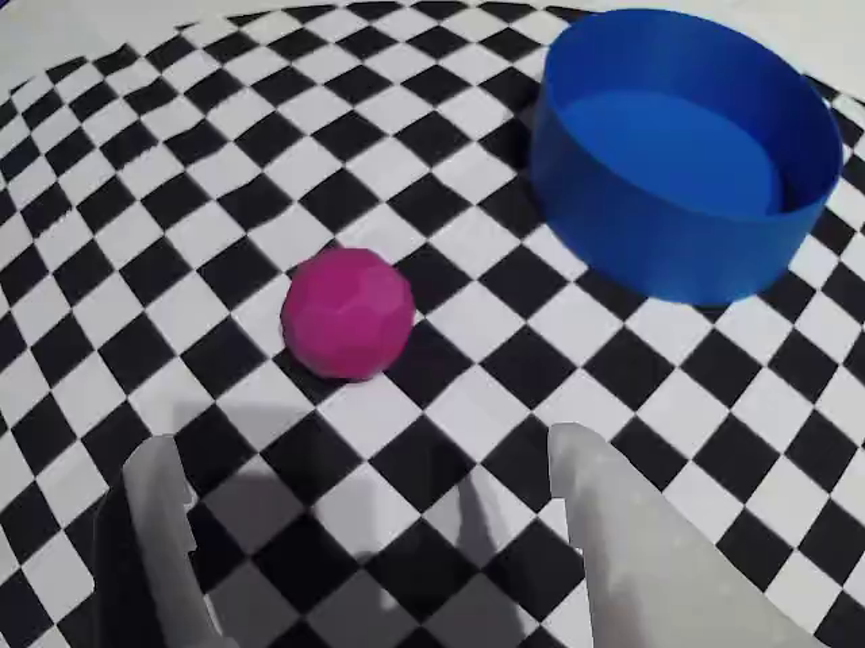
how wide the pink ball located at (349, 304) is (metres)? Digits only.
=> 0.03
